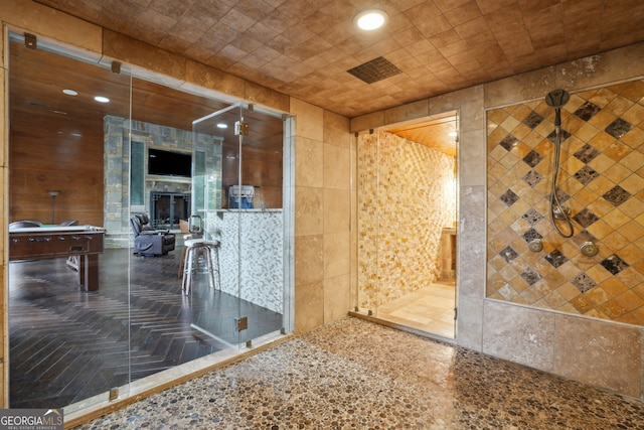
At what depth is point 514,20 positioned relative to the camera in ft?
5.65

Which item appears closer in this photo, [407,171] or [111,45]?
[111,45]

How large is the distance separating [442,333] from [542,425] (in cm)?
118

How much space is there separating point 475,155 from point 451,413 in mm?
1972

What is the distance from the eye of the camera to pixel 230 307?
285 cm

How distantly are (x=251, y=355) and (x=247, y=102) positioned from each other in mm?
2159

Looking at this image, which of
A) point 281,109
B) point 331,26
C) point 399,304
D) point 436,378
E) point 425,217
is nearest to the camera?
point 331,26

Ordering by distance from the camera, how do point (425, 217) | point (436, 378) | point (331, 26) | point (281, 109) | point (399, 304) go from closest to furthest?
point (331, 26) < point (436, 378) < point (281, 109) < point (399, 304) < point (425, 217)

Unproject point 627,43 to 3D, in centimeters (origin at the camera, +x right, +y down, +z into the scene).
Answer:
(199, -112, 195)

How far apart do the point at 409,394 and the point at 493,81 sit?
251cm

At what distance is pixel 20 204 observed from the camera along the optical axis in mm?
1621

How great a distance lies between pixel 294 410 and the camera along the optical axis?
1.80 metres

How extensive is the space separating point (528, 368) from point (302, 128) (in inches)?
110

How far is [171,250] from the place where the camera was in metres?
4.46

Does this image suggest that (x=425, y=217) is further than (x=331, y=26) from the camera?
Yes

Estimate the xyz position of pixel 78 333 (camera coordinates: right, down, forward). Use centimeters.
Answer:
(-199, 97, 245)

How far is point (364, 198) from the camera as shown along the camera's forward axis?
3.58 meters

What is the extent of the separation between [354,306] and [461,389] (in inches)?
62.1

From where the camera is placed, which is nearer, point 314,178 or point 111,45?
point 111,45

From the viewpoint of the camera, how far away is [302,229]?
2.95 metres

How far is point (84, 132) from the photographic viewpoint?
1.83 metres

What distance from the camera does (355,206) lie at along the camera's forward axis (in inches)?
139

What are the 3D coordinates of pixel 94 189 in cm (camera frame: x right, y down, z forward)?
(-143, -16, 188)
